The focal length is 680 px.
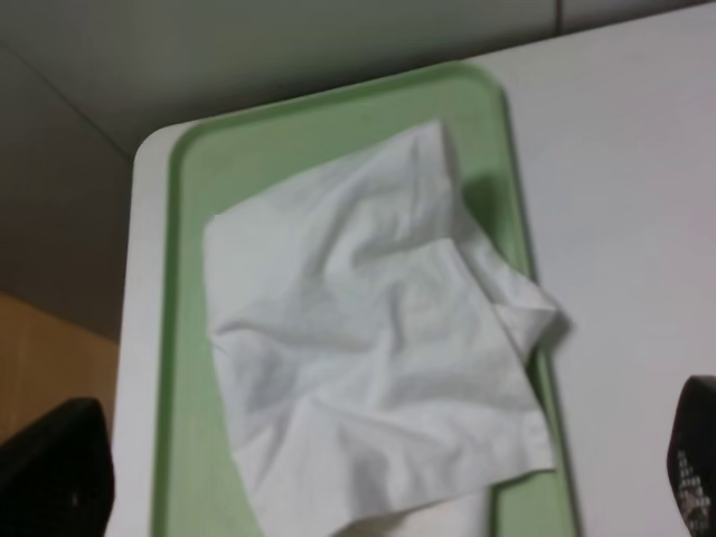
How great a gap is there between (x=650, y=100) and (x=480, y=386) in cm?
23.1

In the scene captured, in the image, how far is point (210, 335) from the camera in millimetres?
419

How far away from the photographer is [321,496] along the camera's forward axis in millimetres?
376

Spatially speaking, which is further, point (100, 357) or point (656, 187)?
point (100, 357)

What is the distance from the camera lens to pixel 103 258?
90.1cm

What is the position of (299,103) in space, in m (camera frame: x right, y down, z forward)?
(-0.050, -0.132, 0.532)

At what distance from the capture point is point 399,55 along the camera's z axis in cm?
53.5

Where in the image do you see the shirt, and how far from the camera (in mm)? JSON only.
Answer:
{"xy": [369, 337], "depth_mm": 405}

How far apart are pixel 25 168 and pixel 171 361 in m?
0.32

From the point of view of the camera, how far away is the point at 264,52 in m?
0.53

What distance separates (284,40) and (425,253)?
21.7 centimetres

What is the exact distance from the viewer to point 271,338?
414 mm

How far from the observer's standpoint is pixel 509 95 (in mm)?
492

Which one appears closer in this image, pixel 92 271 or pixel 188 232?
pixel 188 232

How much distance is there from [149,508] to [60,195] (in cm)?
40.5

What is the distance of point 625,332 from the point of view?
42.0 centimetres

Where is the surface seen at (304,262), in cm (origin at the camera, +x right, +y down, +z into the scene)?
(-3.5, -0.6, 39.8)

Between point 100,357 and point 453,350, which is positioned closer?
point 453,350

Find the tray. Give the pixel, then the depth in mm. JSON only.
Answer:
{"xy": [279, 147], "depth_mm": 532}
